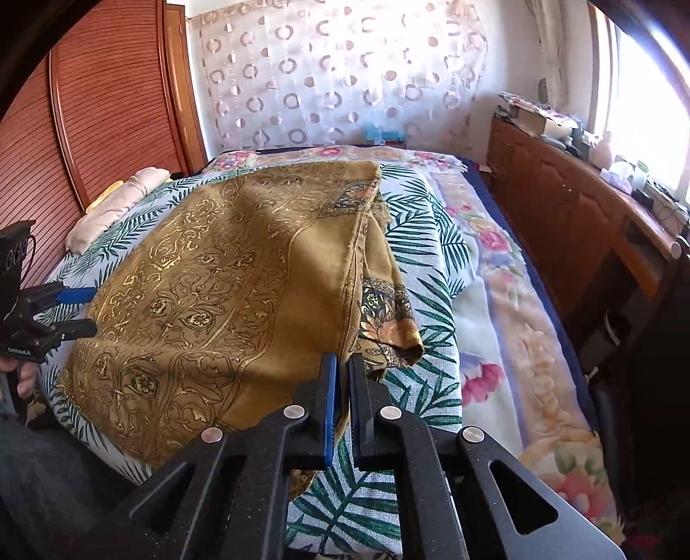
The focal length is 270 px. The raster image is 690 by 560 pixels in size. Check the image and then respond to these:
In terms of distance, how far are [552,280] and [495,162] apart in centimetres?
106.0

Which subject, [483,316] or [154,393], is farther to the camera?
[483,316]

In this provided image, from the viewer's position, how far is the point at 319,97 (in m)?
1.576

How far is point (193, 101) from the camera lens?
1486mm

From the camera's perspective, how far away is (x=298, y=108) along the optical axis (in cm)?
165.0

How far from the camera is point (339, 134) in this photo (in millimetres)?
1784

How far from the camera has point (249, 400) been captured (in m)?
0.136

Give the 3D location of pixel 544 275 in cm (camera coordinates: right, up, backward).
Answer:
(97.5, 8.8, -101.4)

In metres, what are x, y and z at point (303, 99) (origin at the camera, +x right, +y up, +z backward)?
(-0.296, 1.462, -1.594)

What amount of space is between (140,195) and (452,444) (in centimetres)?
66.2

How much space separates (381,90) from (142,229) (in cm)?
188.7

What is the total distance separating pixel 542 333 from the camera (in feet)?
1.448

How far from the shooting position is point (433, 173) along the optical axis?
1.077m

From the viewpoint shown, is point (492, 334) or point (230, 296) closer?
point (230, 296)

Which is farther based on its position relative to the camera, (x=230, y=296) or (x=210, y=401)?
(x=230, y=296)

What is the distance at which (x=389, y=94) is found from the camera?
150.3 cm

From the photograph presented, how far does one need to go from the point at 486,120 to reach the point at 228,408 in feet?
7.220
